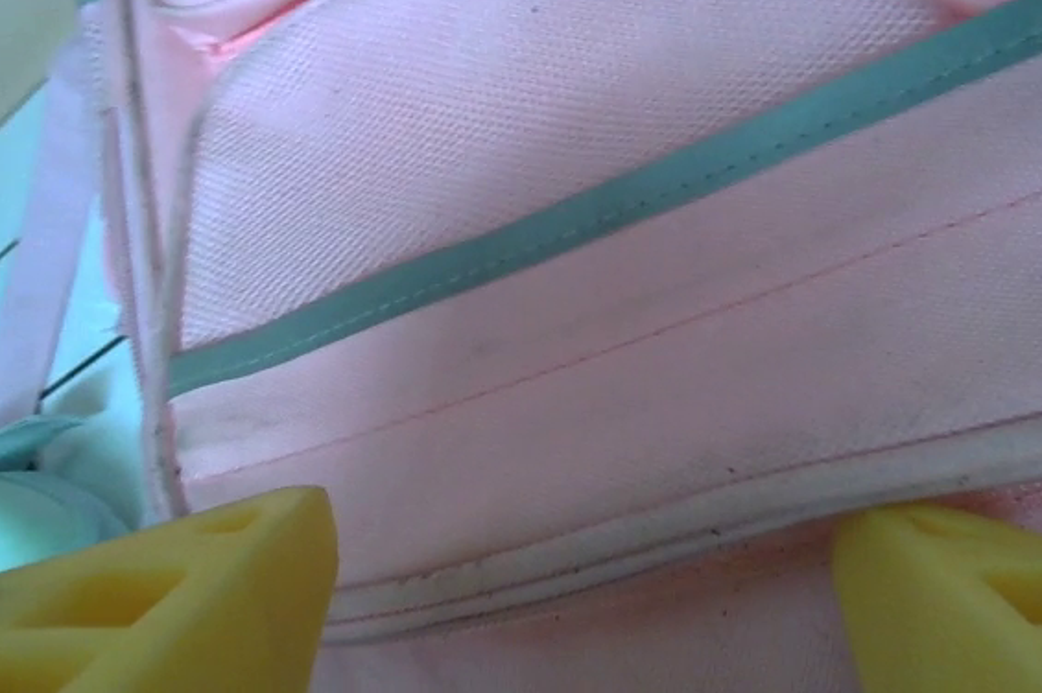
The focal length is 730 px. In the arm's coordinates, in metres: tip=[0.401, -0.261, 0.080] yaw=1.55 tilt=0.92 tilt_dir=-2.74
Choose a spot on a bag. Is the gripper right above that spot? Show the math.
Bag: at (578, 207)
Going straight down, the gripper lands at: (628, 522)
Gap right in the image ~ -0.006 m
Gap up in the image ~ 0.050 m
Image right, in the arm's axes = (cos(yaw), sin(yaw)) = (cos(1.55), sin(1.55)) = (0.021, 1.000)
Image up, in the arm's axes = (-sin(yaw), cos(yaw)) = (-1.000, 0.021)
Move = gap right * image right + gap up * image up = -0.006 * (0.021, 1.000) + 0.050 * (-1.000, 0.021) = (-0.050, -0.005) m
Target = tip + move = (0.401, -0.261) + (-0.050, -0.005) = (0.351, -0.266) m
Distance to move = sqrt((-0.050)**2 + (-0.005)**2) = 0.050 m
Lined up (within 0.02 m)? 0.050 >= 0.02, so no
